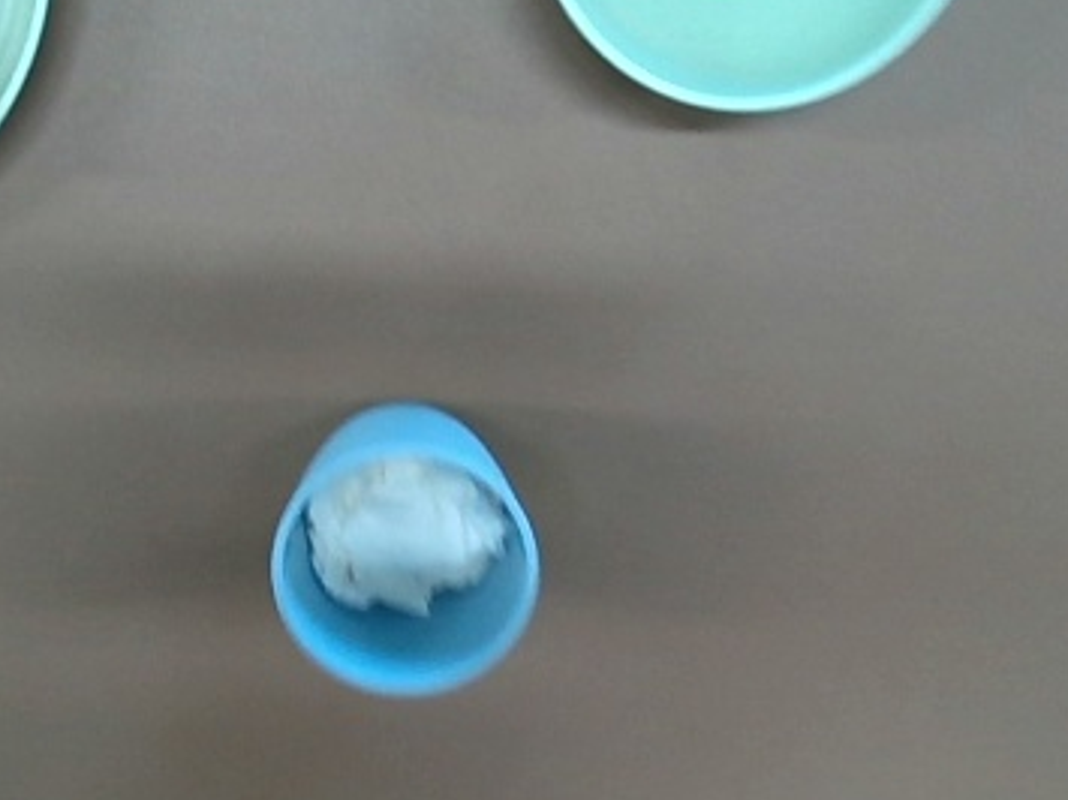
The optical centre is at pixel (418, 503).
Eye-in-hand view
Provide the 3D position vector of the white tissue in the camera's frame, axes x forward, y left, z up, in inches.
(15.1, 0.2, -0.4)
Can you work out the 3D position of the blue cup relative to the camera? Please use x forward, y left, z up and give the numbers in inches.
(14.8, 0.3, -1.9)
